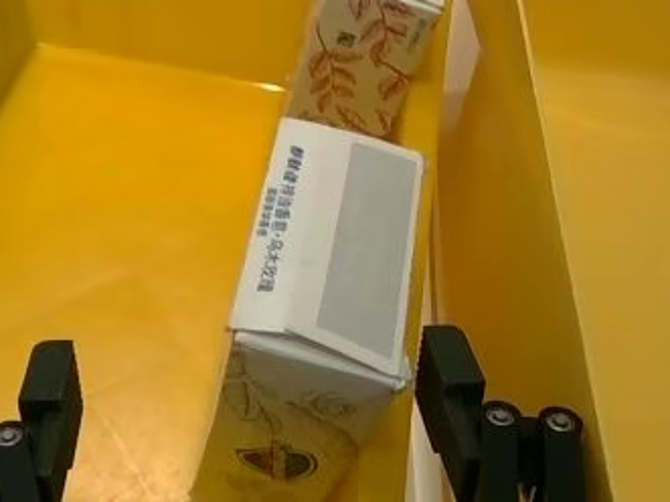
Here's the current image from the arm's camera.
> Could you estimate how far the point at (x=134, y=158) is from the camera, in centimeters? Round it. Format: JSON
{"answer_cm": 31}
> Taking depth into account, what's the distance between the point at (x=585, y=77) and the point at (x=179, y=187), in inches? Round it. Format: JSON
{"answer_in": 8}
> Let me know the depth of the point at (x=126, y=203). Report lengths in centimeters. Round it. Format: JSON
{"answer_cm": 30}
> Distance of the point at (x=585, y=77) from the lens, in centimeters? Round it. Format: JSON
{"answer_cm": 38}
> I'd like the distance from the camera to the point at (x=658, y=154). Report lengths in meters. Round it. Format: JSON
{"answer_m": 0.36}
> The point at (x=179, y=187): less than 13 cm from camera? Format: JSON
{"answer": false}
